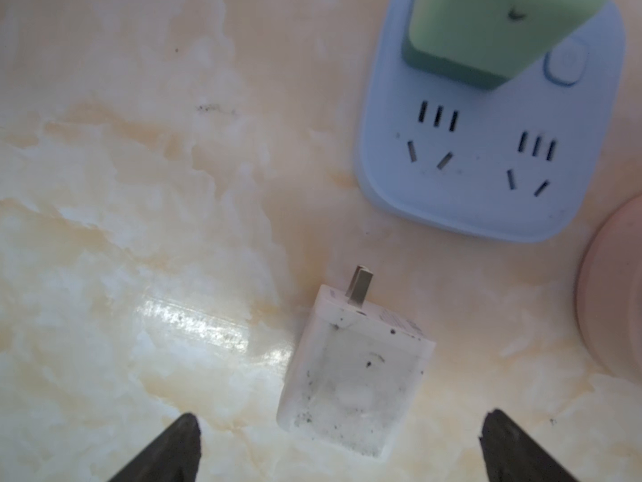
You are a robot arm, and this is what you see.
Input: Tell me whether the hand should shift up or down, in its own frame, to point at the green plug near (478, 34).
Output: up
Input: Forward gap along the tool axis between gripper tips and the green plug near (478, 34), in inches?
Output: 1.7 inches
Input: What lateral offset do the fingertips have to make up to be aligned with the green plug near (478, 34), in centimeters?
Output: 4.2 centimeters to the right
